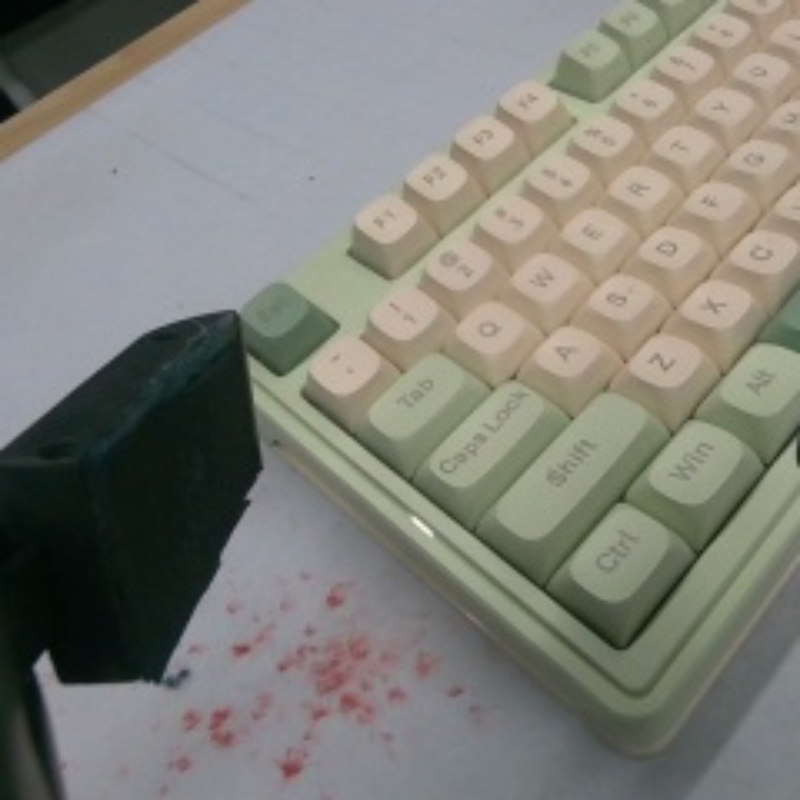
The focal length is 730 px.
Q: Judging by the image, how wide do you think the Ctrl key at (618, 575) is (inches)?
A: Roughly 0.9in.
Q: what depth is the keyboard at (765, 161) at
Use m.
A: About 0.181m.
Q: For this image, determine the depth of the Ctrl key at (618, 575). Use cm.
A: It's about 12.8cm away.
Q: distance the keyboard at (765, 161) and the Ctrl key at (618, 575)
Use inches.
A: Around 4.5in.
